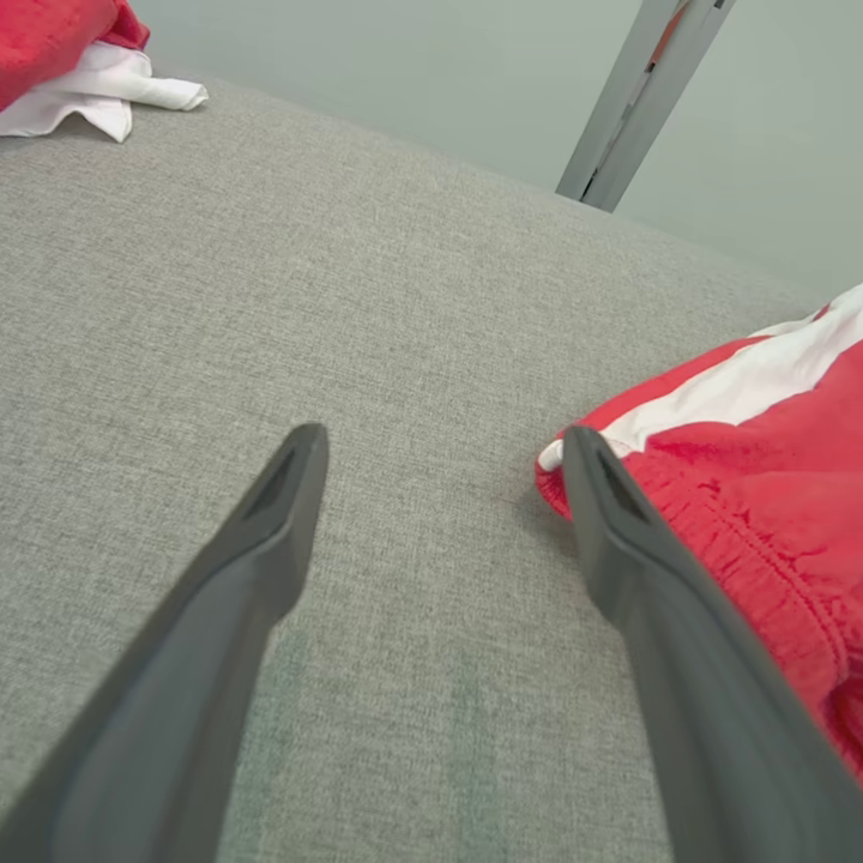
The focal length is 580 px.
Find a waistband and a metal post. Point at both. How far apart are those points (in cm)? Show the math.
Waistband: at (740, 562), depth: about 15.1 cm
Metal post: at (644, 97), depth: about 59.9 cm
Gap in the image plane: about 39.2 cm
Depth gap = 59.9 - 15.1 = 44.8 cm
Straight-line distance = sqrt(gap in the image plane^2 + depth gap^2) = sqrt(39.2^2 + 44.8^2) = 59.5 cm
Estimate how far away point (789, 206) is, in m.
0.66
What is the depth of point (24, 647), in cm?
13.4
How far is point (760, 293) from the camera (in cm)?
35.8
